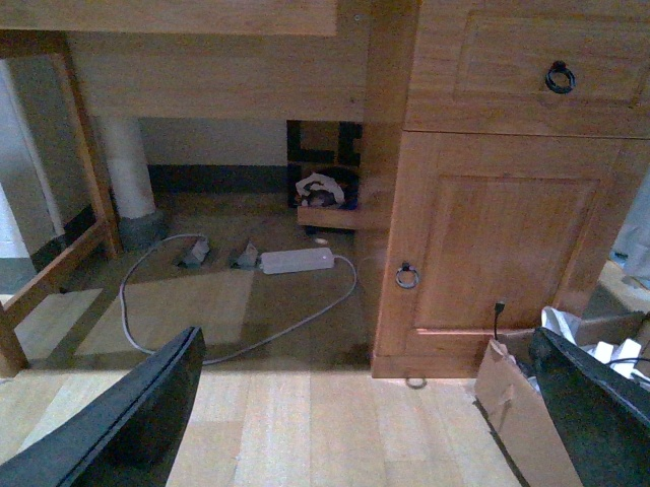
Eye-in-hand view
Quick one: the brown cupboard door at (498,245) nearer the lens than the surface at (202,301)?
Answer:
yes
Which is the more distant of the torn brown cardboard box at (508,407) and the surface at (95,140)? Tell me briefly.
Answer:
the surface at (95,140)
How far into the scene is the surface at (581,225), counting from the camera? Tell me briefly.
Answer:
About 67.8cm from the camera.
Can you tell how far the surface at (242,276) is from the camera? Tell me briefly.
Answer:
About 116.3cm from the camera.
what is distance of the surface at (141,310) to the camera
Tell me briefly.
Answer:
101.6cm.
